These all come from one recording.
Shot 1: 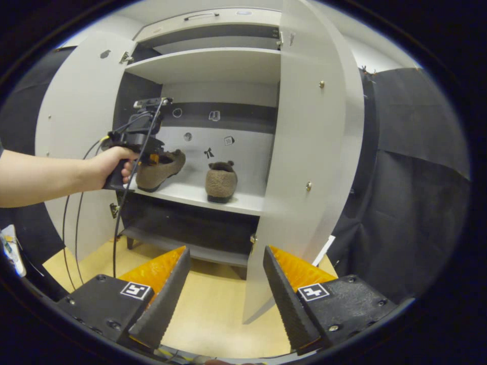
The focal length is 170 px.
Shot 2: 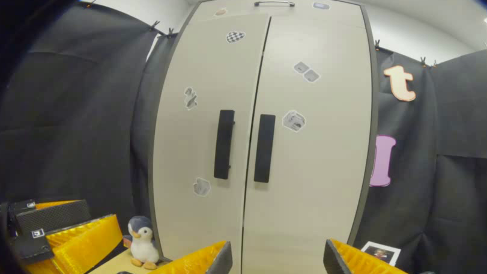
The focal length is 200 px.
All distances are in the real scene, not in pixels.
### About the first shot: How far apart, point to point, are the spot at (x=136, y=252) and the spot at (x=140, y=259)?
5.0 cm

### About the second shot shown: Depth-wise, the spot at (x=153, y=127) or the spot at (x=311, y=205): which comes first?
The spot at (x=311, y=205)

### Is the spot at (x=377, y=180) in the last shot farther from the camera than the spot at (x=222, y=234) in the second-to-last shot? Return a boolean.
True

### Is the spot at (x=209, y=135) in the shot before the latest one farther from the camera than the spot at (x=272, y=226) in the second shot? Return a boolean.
True

